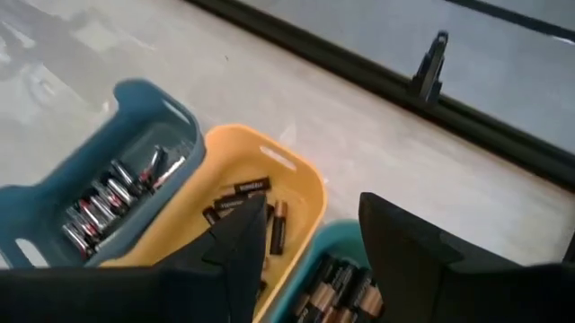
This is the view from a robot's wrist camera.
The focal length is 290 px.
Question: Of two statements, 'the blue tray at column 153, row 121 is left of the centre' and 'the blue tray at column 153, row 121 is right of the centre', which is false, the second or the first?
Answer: The second

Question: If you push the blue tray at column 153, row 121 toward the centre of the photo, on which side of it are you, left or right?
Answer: Left

